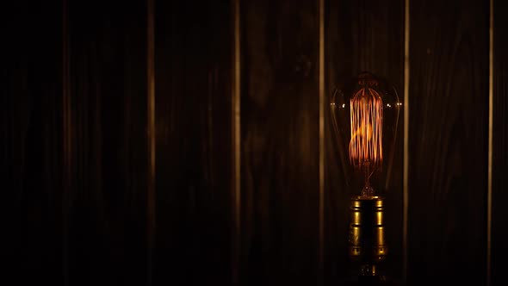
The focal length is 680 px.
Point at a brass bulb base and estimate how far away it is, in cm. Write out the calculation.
Pixel: (368, 235)
Edge pixels: (366, 196), (368, 276)
Size in pixels = sqrt((368 - 366)^2 + (276 - 196)^2) = 80 px
Physical size ≈ 6.9 cm
Depth = focal length * physical size / size in pixels = 680 * 6.9 / 80 = 58.6 cm
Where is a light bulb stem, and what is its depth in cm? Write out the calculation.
Pixel: (367, 185)
Edge pixels: (367, 162), (368, 195)
Size in pixels = sqrt((368 - 367)^2 + (195 - 162)^2) = 33 px
Physical size ≈ 3.1 cm
Depth = focal length * physical size / size in pixels = 680 * 3.1 / 33 = 63.9 cm
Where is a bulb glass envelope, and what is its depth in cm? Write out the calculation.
Pixel: (366, 131)
Edge pixels: (364, 72), (368, 195)
Size in pixels = sqrt((368 - 364)^2 + (195 - 72)^2) = 123 px
Physical size ≈ 11.2 cm
Depth = focal length * physical size / size in pixels = 680 * 11.2 / 123 = 61.9 cm
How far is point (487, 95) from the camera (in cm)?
68.5
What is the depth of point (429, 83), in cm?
68.6
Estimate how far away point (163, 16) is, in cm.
69.4
